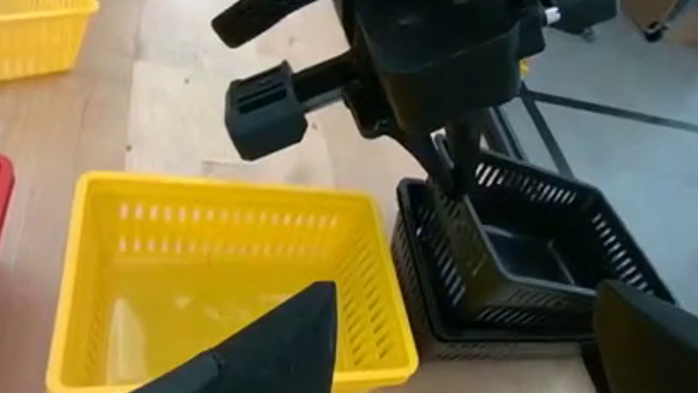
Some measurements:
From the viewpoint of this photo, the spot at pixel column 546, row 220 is 0.397 meters away.
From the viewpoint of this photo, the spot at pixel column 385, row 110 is 0.258 meters away.
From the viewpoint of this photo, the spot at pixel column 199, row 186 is 0.297 meters away.
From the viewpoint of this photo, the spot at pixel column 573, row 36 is 2.679 meters away.
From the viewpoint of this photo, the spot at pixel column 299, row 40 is 0.517 meters away.
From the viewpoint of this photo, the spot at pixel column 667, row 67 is 2.841 meters away.
